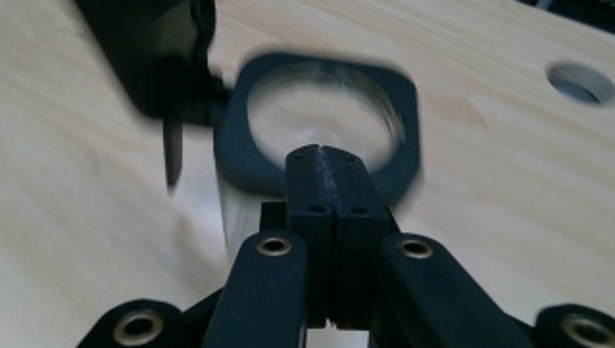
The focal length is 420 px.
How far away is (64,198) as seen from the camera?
21.6 centimetres

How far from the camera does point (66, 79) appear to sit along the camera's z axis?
0.271 m

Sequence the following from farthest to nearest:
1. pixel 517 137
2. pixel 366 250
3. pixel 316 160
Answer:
pixel 517 137 → pixel 316 160 → pixel 366 250

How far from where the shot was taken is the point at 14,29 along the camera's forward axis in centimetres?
29.9

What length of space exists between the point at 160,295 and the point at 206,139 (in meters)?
0.097

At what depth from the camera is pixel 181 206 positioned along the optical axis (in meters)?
0.219

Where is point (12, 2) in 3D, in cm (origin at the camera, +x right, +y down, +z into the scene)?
(-23.8, -13.8, 31.8)

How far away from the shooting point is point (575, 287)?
21.2 centimetres

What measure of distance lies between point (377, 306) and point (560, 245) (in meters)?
0.189

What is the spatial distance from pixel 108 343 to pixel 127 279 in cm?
15.1

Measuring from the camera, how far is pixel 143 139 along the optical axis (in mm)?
245

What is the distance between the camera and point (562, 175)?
0.255 m

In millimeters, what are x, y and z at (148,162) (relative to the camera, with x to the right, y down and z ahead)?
(-92, -7, 235)

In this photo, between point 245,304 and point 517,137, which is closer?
point 245,304

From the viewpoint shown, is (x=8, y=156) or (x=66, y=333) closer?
(x=66, y=333)

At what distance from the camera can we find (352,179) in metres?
0.096

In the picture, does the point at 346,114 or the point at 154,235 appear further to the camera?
the point at 346,114

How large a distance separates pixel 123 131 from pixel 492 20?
11.98 inches

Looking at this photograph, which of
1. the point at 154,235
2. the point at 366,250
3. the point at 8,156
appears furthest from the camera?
the point at 8,156

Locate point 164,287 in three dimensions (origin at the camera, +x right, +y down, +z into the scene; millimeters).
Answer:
(-67, 53, 192)

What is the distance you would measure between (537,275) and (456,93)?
0.439 feet

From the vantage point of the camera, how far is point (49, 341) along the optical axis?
17.3cm

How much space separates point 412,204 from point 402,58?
130 millimetres
